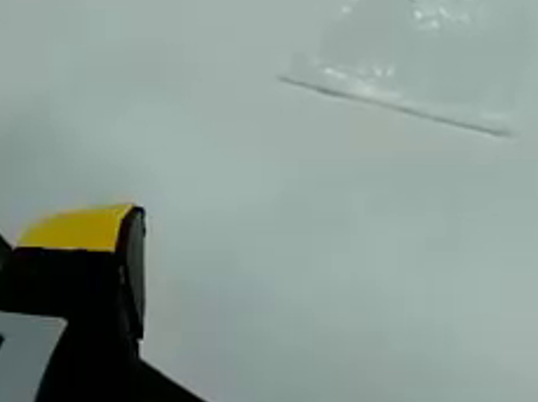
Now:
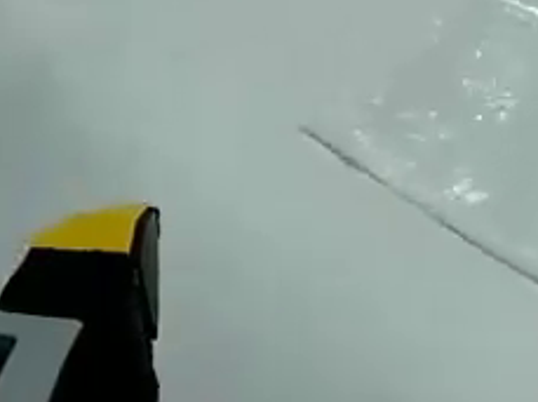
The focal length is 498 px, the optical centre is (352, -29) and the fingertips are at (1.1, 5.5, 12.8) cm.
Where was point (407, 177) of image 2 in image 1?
[379, 90]
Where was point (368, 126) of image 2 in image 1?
[334, 64]
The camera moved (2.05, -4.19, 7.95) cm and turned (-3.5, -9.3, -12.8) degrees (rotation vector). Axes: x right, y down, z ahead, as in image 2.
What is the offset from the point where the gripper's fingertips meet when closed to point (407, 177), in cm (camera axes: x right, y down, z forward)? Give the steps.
Same point in image 1: (379, 90)
Lens distortion: too large to triangulate
Estimated depth ~ 24.9 cm
Right of the camera ~ 2.9 cm
Down from the camera ~ 11.0 cm
Offset = (right, down, depth) - fingertips = (2.9, 11.0, 24.9) - (1.1, 5.5, 12.8) = (1.8, 5.5, 12.1) cm
Would closing now pinch that exact spot? no
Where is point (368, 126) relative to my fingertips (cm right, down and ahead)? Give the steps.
Same point in image 1: (334, 64)
Lens distortion: small
Corrected for the turn = (334, 64) rotated by (3.5, 9.3, 12.8) degrees = (398, 36)
Shift in y = 36 - 126 = -90 px
Pixels from centre = 36 - (-29) = 65 px
Depth = (focal length * move down - pixels from centre * move ahead) / shift = (498 * (-4.19) - 65 * 7.95) / (-90) = (-2086.62 - 516.75) / (-90) = -2603.37 / (-90) = 28.9 cm
Right of the camera ~ 0.9 cm
Down from the camera ~ 9.4 cm
Offset = (right, down, depth) - fingertips = (0.9, 9.4, 28.9) - (1.1, 5.5, 12.8) = (-0.2, 3.9, 16.1) cm
Would closing now pinch that exact spot? no
